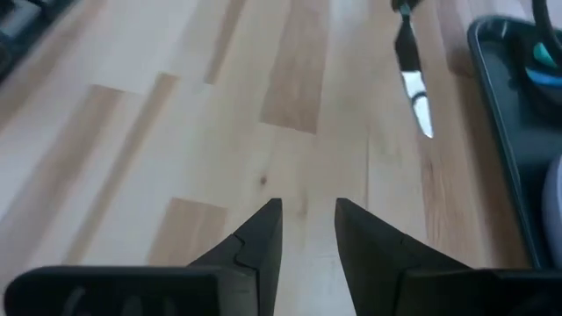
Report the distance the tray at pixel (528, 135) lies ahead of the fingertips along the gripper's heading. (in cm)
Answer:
15.6
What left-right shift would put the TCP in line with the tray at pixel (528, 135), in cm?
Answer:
21.6 to the right
